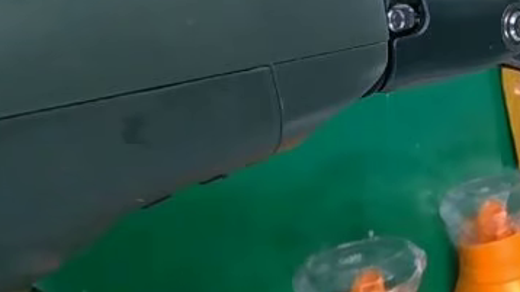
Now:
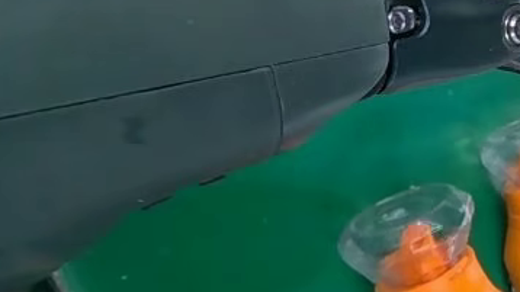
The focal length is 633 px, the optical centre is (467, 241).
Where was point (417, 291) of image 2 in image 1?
out of view
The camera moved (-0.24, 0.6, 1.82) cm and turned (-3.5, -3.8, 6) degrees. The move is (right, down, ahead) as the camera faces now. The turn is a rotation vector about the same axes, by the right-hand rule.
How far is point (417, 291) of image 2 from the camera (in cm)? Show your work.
Match in image 1: out of view, so can't triangulate
Depth ≈ 25.8 cm
